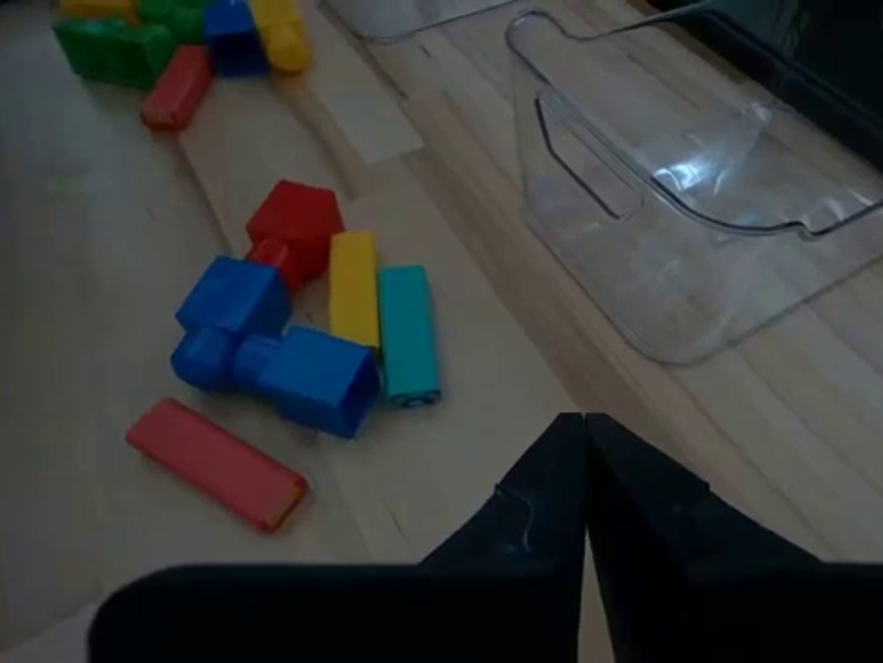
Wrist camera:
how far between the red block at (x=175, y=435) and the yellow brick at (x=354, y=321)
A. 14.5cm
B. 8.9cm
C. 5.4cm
B
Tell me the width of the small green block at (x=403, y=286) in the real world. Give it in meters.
0.024m
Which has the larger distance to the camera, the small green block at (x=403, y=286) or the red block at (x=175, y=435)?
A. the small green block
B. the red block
A
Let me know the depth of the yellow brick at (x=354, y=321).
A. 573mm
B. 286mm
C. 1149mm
B
